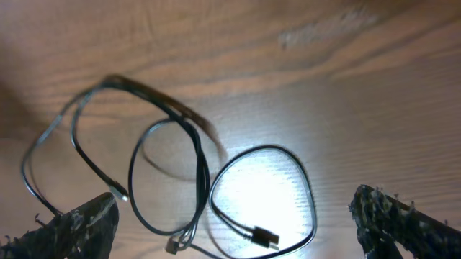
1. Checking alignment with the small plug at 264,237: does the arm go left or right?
right
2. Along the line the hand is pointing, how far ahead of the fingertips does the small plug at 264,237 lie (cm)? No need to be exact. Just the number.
13
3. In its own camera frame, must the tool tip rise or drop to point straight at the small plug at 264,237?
down
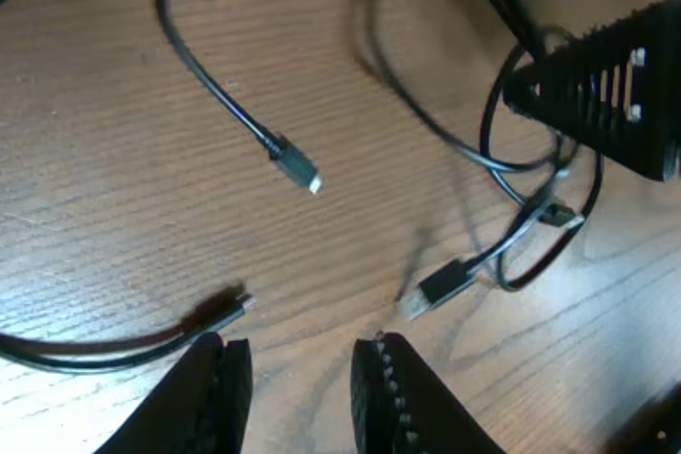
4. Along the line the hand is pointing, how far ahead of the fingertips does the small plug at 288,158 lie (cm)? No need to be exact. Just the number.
15
